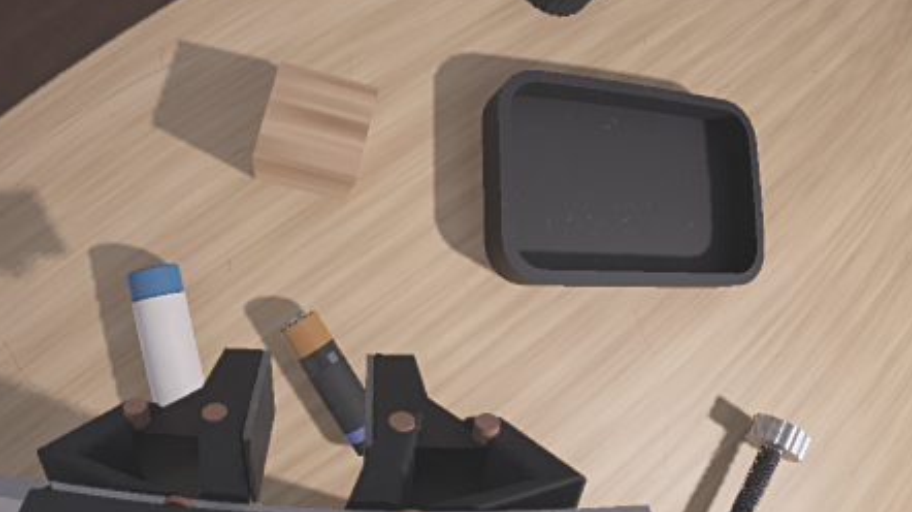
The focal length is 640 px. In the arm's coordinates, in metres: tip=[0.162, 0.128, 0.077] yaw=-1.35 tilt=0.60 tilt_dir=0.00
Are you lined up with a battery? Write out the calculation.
Battery: pixel (329, 374)
Going straight down, the gripper lands at: (303, 360)
Error right in the picture ≈ 0.008 m
Error up in the picture ≈ -0.004 m
Picture right, in the arm's axes = (cos(yaw), sin(yaw)) = (cos(-1.35), sin(-1.35)) = (0.219, -0.976)
Picture up, in the arm's axes = (-sin(yaw), cos(yaw)) = (0.976, 0.219)
Move = error right × picture right + error up × picture up = 0.008 × (0.219, -0.976) + (-0.004) × (0.976, 0.219) = (-0.002, -0.009) m
Target = tip + move = (0.162, 0.128) + (-0.002, -0.009) = (0.160, 0.119) m
Length of the move = √((-0.002)² + (-0.009)²) = 0.009 m
Lined up (within 0.02 m)? 0.009 < 0.02, so yes
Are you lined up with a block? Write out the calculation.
Block: pixel (314, 131)
Going straight down, the gripper lands at: (303, 360)
Error right in the picture ≈ -0.001 m
Error up in the picture ≈ 0.071 m
Picture right, in the arm's axes = (cos(yaw), sin(yaw)) = (cos(-1.35), sin(-1.35)) = (0.219, -0.976)
Picture up, in the arm's axes = (-sin(yaw), cos(yaw)) = (0.976, 0.219)
Move = error right × picture right + error up × picture up = -0.001 × (0.219, -0.976) + 0.071 × (0.976, 0.219) = (0.069, 0.017) m
Target = tip + move = (0.162, 0.128) + (0.069, 0.017) = (0.231, 0.145) m
Length of the move = √(0.069² + 0.017²) = 0.071 m
Lined up (within 0.02 m)? 0.071 ≥ 0.02, so no
